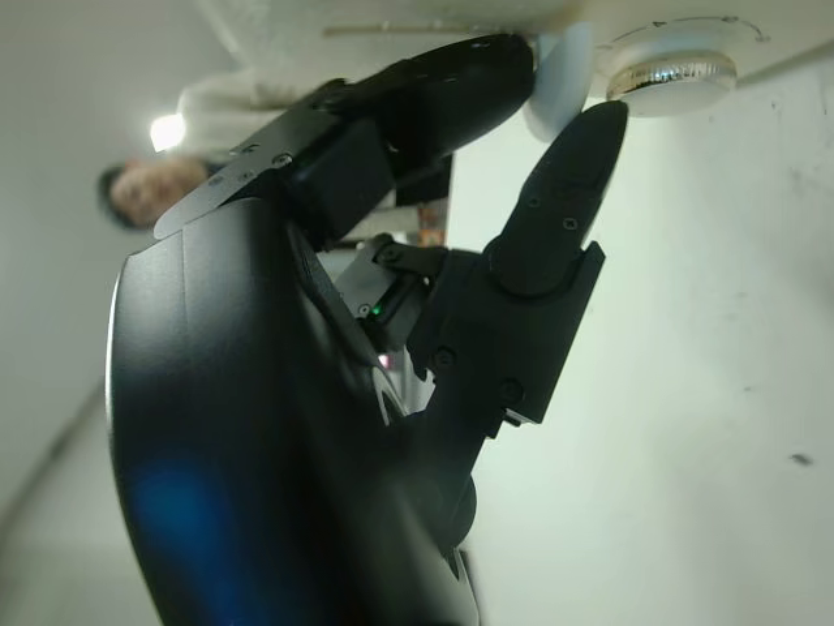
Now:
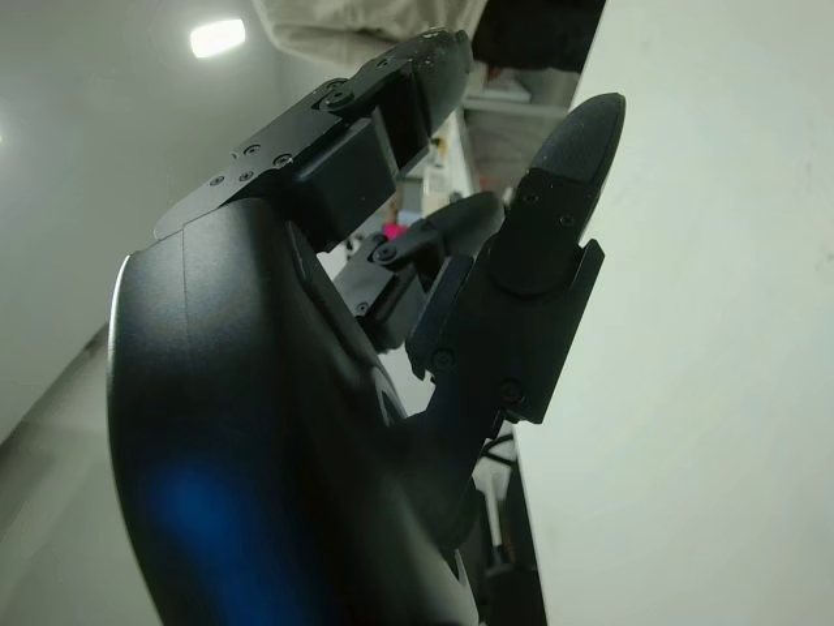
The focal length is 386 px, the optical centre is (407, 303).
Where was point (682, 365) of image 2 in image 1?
[518, 444]
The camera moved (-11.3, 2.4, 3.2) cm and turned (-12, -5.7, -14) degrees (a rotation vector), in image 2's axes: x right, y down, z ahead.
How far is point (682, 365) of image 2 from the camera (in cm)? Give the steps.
Same point in image 1: (518, 444)
Lens distortion: small
Corrected for the turn = (518, 444) rotated by (12, 5.7, 14) degrees = (525, 387)
Disparity in x = 525 - 682 = -157 px
Pixels from centre = 525 - 407 = 118 px
Depth = (focal length * move right - pixels from centre * move ahead) / disparity = (386 * (-11.3) - 118 * 3.2) / (-157) = (-4361.8 - 377.6) / (-157) = -4739.4 / (-157) = 30.2 cm
